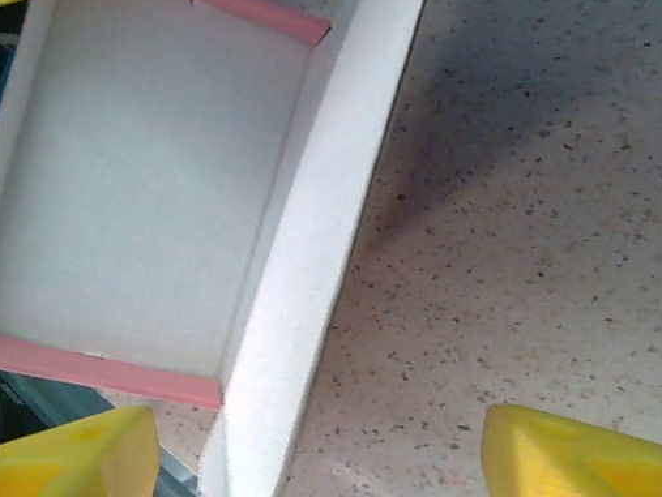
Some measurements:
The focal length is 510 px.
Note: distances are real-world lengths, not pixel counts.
> How much is the distance from the spot at pixel (x=421, y=322) to the spot at pixel (x=615, y=69)?
It comes to 13.4 cm.
> How much is the distance from the spot at pixel (x=24, y=343) to the spot at pixel (x=64, y=132)?
It comes to 10.2 cm.
> How much is the distance from the spot at pixel (x=107, y=210) to the spot at pixel (x=441, y=381)?
It comes to 17.6 cm.
